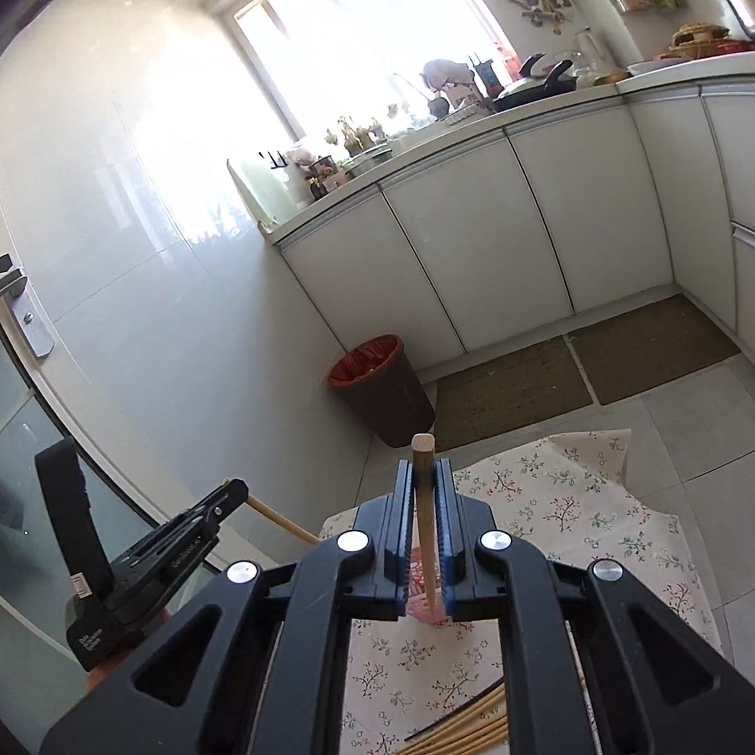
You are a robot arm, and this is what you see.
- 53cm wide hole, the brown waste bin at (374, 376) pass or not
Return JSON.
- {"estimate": true}
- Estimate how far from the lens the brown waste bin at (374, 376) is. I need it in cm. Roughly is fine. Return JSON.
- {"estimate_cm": 99}
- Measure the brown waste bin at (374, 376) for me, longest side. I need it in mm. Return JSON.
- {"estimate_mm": 366}
